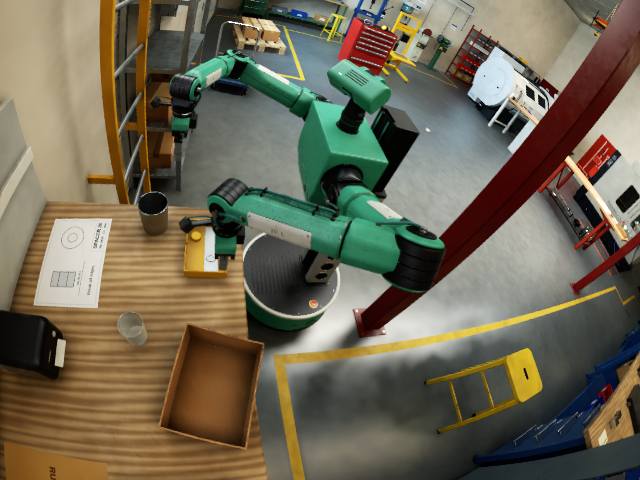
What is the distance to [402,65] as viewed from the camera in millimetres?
6594

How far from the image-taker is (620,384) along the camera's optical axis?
44.47 inches

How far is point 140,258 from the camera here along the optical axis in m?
0.746

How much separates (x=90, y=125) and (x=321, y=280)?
1.430 metres

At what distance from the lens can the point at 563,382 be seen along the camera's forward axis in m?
2.141

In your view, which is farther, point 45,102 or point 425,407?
point 425,407

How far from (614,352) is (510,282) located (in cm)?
277.3

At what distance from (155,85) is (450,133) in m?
4.511

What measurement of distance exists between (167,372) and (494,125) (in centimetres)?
815.7

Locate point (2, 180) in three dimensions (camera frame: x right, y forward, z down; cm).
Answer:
(-80.5, 45.1, -15.1)

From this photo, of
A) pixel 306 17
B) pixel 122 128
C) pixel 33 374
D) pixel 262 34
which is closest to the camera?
pixel 33 374

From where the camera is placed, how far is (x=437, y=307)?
219.5 cm

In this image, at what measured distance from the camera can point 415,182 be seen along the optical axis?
3.161 meters

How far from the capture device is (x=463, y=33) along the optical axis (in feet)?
23.145

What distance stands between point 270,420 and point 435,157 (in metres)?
3.622

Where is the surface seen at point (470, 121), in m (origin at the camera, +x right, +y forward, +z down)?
(3.239, 5.620, -2.550)

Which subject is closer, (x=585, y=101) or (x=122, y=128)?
(x=585, y=101)

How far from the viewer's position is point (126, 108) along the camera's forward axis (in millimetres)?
1420

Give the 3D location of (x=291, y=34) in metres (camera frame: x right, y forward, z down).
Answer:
(-0.606, 5.393, -4.368)

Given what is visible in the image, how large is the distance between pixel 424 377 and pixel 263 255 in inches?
51.74

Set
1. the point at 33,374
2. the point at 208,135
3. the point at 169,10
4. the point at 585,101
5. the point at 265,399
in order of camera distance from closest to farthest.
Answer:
the point at 33,374, the point at 585,101, the point at 265,399, the point at 169,10, the point at 208,135

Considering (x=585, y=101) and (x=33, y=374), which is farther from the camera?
(x=585, y=101)

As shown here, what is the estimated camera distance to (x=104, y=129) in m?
1.239
